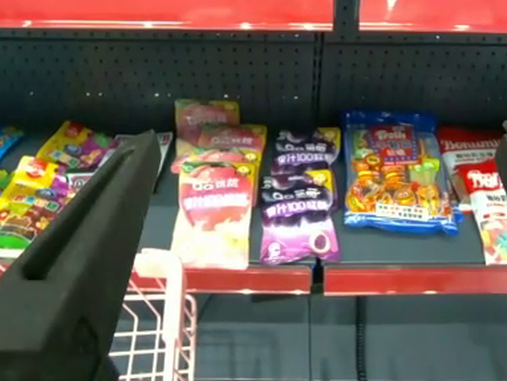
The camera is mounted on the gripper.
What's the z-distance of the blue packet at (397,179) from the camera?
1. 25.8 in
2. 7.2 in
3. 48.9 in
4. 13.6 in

1.

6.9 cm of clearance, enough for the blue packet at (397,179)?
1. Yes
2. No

2.

